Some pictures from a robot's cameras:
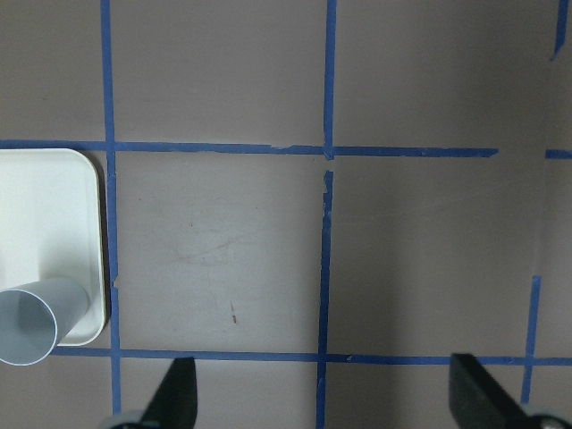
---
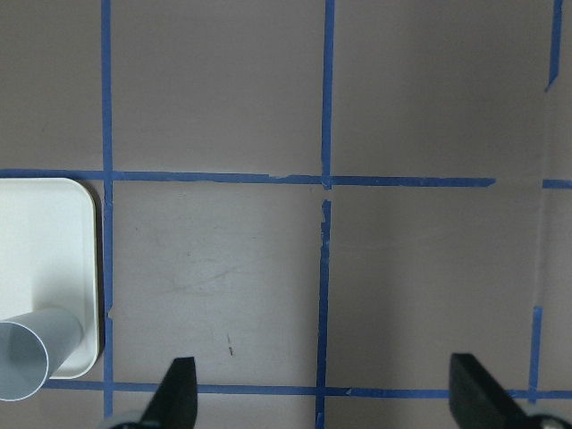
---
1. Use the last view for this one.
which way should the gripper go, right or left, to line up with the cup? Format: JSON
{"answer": "left"}
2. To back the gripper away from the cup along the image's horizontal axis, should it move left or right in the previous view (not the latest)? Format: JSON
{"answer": "right"}
